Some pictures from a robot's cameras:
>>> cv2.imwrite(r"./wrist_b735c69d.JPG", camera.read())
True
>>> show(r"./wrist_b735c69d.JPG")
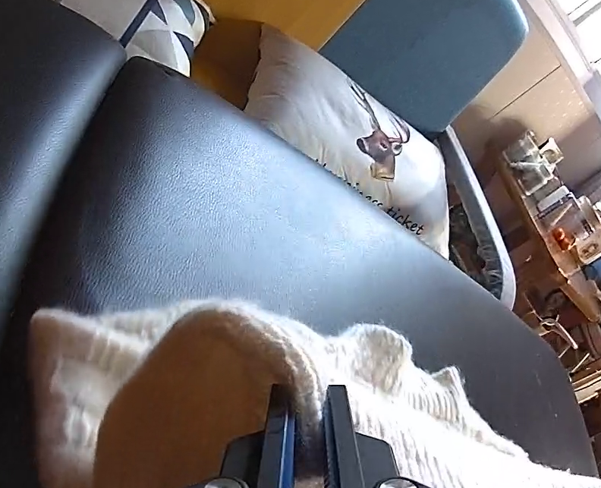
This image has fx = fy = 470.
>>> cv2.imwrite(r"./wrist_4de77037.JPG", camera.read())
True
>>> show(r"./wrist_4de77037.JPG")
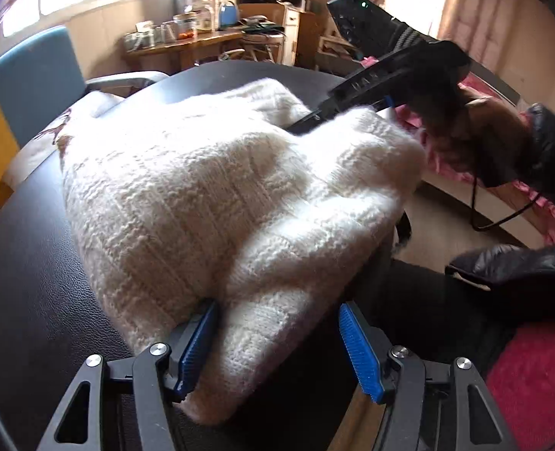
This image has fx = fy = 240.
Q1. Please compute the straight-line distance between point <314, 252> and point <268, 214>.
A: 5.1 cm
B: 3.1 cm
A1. B

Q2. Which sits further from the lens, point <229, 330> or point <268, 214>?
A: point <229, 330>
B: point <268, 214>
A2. B

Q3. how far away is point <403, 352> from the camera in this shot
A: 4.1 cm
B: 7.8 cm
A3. B

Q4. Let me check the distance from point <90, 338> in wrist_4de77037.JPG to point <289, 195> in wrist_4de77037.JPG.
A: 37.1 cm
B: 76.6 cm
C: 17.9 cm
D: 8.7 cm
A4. C

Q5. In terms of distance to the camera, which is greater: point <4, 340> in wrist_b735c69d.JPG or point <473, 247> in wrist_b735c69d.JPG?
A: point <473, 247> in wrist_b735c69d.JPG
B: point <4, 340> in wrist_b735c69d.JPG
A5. A

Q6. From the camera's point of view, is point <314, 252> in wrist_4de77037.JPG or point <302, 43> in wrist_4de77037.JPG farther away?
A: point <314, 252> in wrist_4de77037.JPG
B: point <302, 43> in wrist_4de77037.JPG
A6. B

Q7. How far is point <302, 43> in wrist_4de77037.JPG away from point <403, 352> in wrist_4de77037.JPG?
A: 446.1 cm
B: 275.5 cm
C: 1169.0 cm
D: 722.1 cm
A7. B

